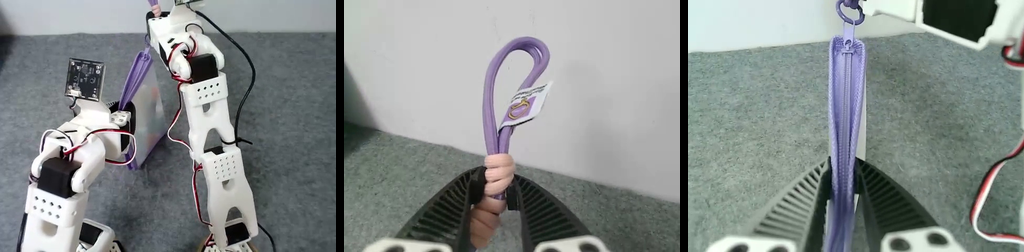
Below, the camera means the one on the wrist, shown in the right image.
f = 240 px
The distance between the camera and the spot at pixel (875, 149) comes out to 36.0cm.
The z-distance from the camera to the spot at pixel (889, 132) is 38.0cm.
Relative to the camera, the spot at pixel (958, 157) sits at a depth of 36.9cm.
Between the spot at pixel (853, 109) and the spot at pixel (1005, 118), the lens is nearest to the spot at pixel (853, 109).
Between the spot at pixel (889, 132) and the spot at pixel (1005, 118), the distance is 21.9cm.
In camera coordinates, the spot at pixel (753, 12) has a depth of 39.0cm.
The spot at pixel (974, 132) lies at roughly 39.9cm from the camera.
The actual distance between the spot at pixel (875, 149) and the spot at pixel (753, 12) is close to 29.8cm.
